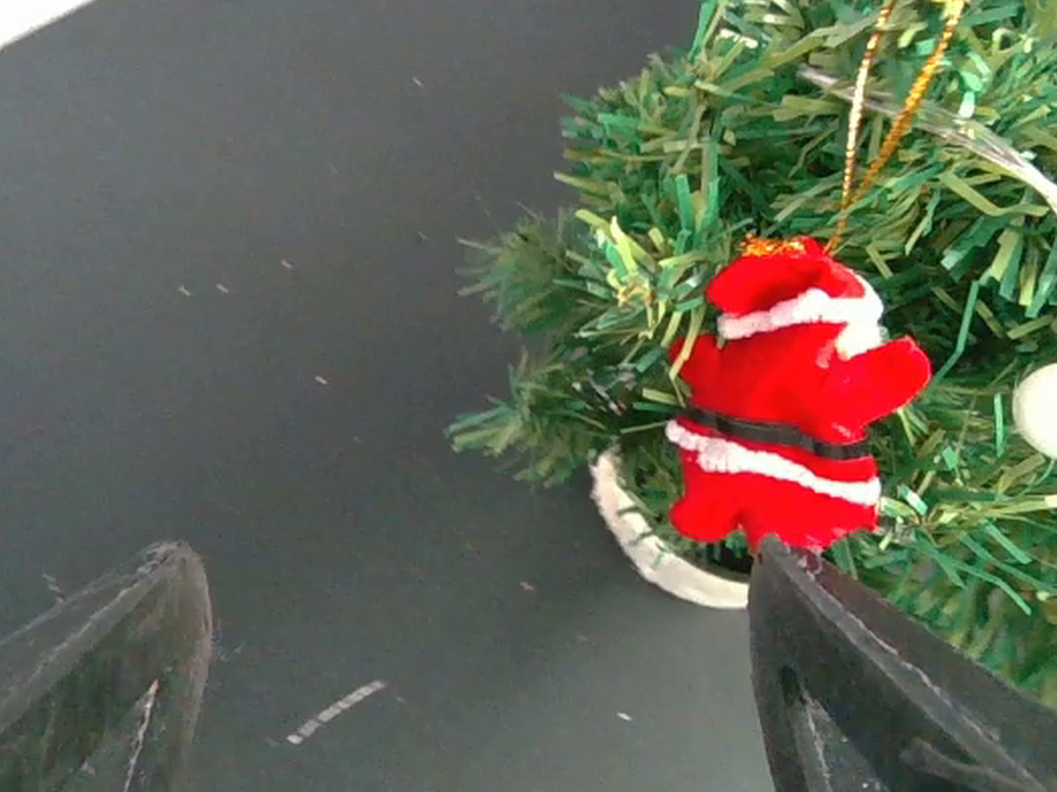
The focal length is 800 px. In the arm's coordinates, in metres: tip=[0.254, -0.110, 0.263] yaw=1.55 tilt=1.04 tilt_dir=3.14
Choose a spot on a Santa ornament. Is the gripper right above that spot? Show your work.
Santa ornament: at (801, 372)
Going straight down, the gripper lands at: (508, 764)
Gap right in the image ≈ 0.049 m
Gap up in the image ≈ 0.035 m
Image right, in the arm's axes = (cos(yaw), sin(yaw)) = (cos(1.55), sin(1.55)) = (0.021, 1.000)
Image up, in the arm's axes = (-sin(yaw), cos(yaw)) = (-1.000, 0.021)
Move = gap right * image right + gap up * image up = 0.049 * (0.021, 1.000) + 0.035 * (-1.000, 0.021) = (-0.034, 0.050) m
New position = tip + move = (0.254, -0.110) + (-0.034, 0.050) = (0.220, -0.060) m
Length of the move = sqrt((-0.034)^2 + 0.050^2) = 0.060 m
Lined up (within 0.02 m)? 0.060 >= 0.02, so no
